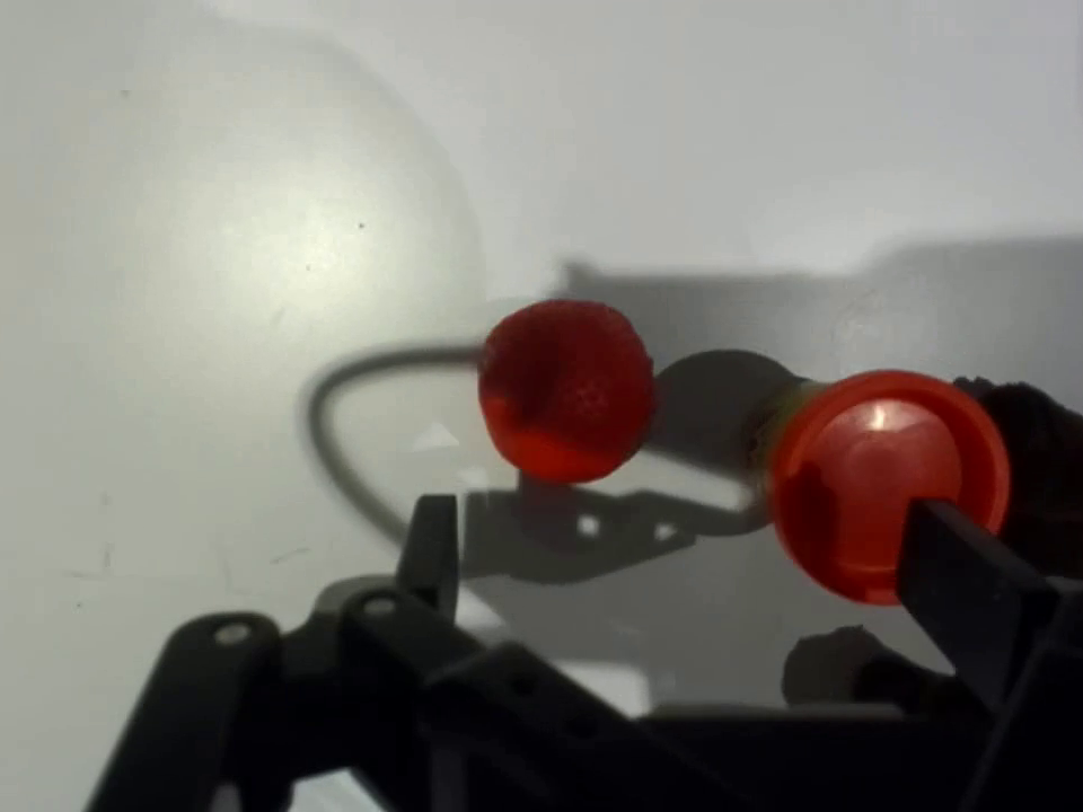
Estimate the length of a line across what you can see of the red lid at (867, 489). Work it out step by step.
Actual size ~ 4.8 cm
Edges: (786, 548), (982, 408)
Size in pixels = sqrt((982 - 786)**2 + (548 - 408)**2) = 241 px
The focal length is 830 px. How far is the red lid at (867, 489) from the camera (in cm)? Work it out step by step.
Depth = focal length * actual size / size in pixels = 830 * 4.8 / 241 = 16.5 cm
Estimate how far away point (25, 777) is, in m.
0.243
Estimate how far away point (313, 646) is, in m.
0.113
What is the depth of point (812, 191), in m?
0.223
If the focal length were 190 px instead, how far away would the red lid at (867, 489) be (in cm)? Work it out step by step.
Depth = focal length * actual size / size in pixels = 190 * 4.8 / 241 = 3.8 cm
